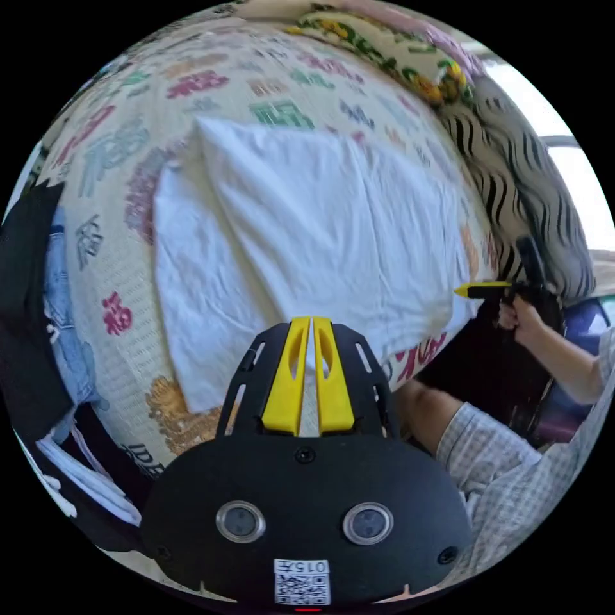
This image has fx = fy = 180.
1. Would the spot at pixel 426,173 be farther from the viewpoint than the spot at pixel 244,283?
Yes
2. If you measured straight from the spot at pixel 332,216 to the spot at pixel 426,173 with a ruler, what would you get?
33.3 cm
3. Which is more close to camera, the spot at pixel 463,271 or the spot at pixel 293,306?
The spot at pixel 293,306
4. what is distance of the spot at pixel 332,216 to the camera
20.4 cm
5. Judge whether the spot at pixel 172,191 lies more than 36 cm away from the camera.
No
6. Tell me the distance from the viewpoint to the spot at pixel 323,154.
20.0 cm
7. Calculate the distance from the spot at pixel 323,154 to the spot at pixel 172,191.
21.0 cm
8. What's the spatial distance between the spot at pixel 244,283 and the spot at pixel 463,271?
49.8 cm
